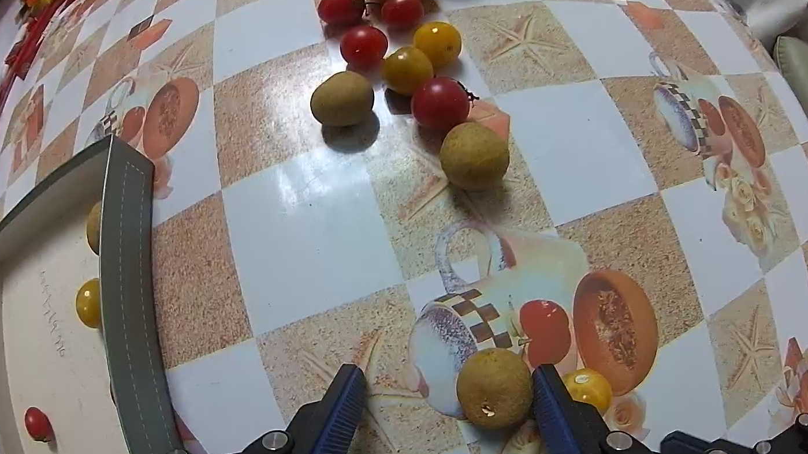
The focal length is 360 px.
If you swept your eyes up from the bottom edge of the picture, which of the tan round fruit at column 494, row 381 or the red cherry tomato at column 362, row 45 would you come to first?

The tan round fruit.

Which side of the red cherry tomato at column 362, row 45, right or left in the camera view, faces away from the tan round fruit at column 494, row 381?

Left.

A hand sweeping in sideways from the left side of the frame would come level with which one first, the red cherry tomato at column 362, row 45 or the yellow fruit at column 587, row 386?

The red cherry tomato.

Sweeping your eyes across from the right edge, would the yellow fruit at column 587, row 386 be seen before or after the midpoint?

Before.

